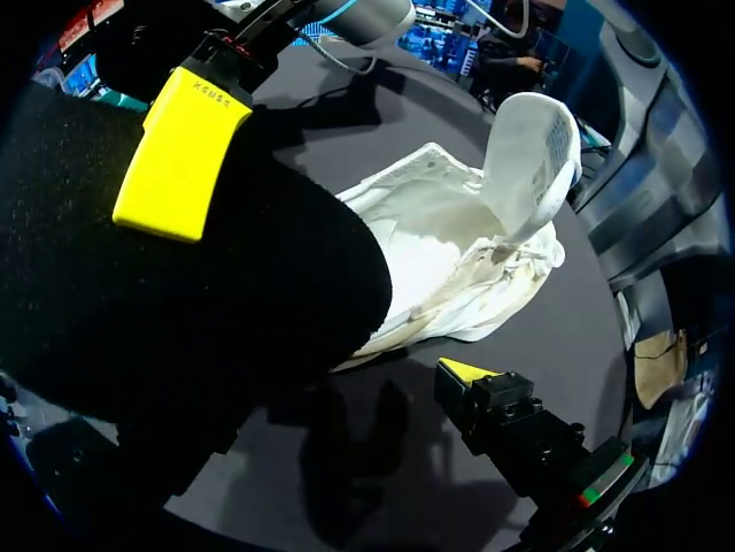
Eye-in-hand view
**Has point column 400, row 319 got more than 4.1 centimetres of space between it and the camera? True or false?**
True

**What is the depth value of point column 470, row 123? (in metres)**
Around 0.331 metres

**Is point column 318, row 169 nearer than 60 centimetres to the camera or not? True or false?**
True

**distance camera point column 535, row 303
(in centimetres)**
Around 20.5 centimetres

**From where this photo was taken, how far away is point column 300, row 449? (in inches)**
Around 5.7 inches

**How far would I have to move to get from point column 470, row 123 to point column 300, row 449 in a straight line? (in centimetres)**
Around 49.6 centimetres

